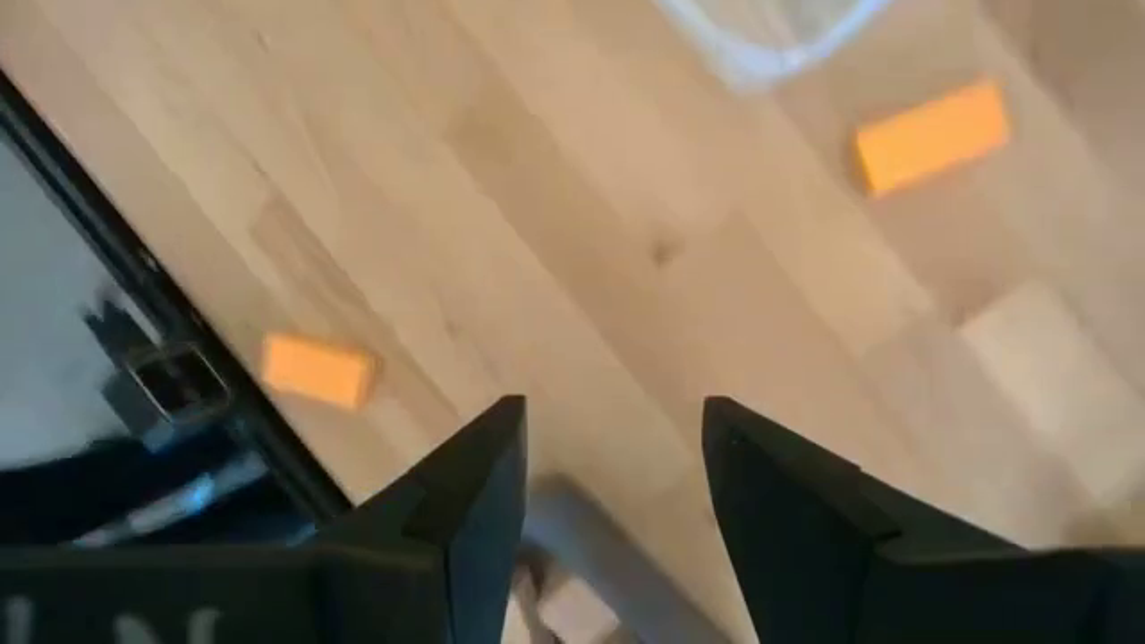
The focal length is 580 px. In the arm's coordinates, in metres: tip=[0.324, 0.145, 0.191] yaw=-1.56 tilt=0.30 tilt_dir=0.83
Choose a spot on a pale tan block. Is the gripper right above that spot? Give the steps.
Pale tan block: at (1036, 349)
Going straight down, the gripper lands at: (674, 293)
Gap right in the image ≈ 0.173 m
Gap up in the image ≈ -0.022 m
Image right, in the arm's axes = (cos(yaw), sin(yaw)) = (cos(-1.56), sin(-1.56)) = (0.011, -1.000)
Image up, in the arm's axes = (-sin(yaw), cos(yaw)) = (1.000, 0.011)
Move = gap right × image right + gap up × image up = 0.173 × (0.011, -1.000) + (-0.022) × (1.000, 0.011) = (-0.020, -0.173) m
Goal = tip + move = (0.324, 0.145) + (-0.020, -0.173) = (0.304, -0.028) m
Distance to move = √((-0.020)² + (-0.173)²) = 0.174 m
Lined up (within 0.02 m)? 0.174 ≥ 0.02, so no
